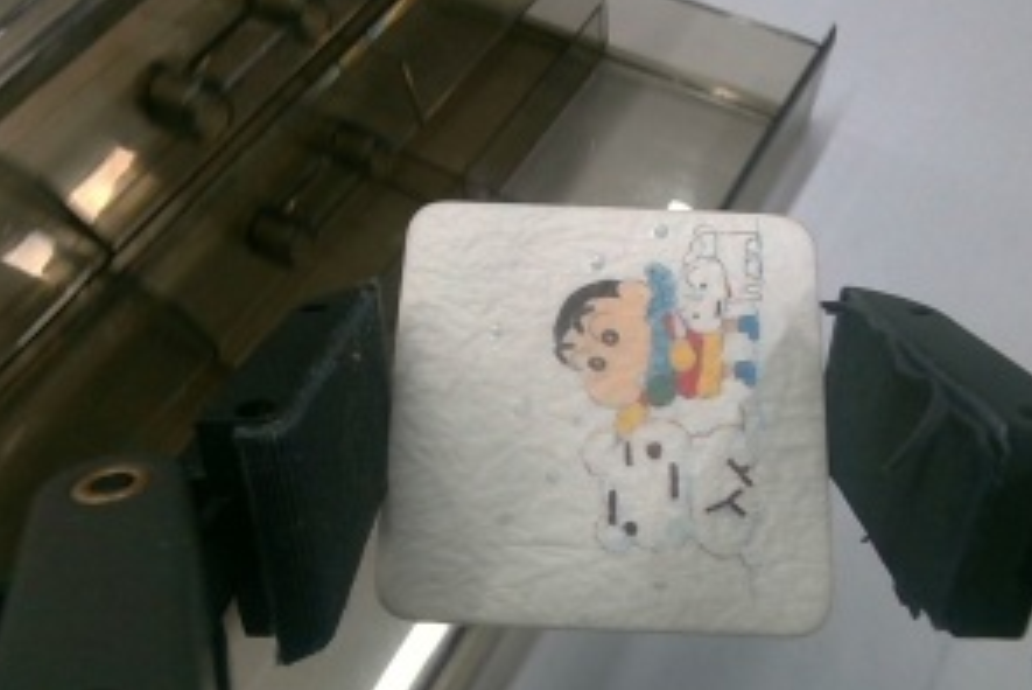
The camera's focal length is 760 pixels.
Would a ruler show the card as wider than 4 centimetres?
A. No
B. Yes
-> B
What's the distance from my viewpoint to the card?
A. 18.7 centimetres
B. 37.3 centimetres
C. 9.4 centimetres
D. 74.0 centimetres
-> C
